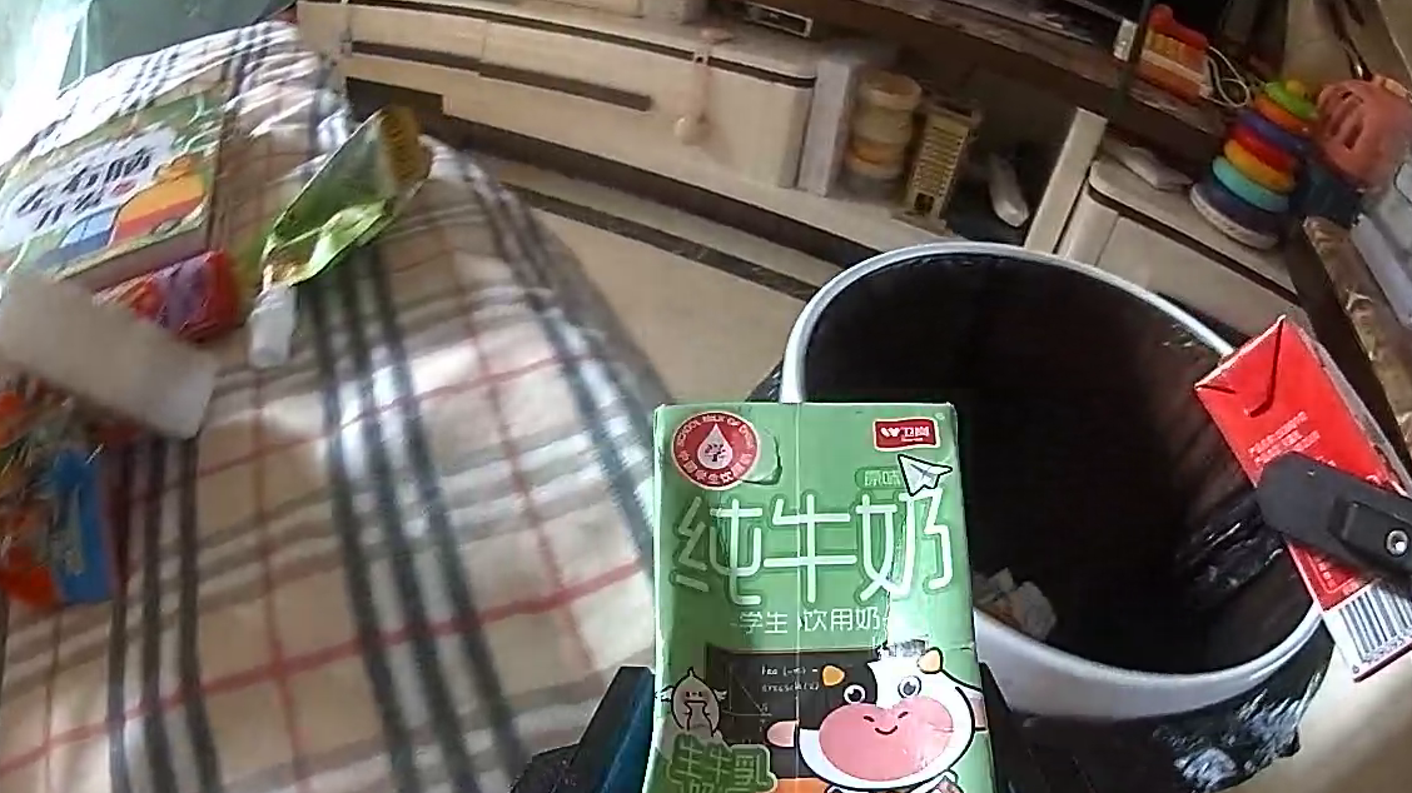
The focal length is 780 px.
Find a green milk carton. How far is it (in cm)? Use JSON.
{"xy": [815, 668], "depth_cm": 9.5}
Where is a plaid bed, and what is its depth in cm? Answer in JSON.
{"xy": [208, 668], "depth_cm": 14.8}
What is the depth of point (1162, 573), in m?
0.301
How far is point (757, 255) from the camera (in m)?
1.160
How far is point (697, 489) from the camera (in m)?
0.108
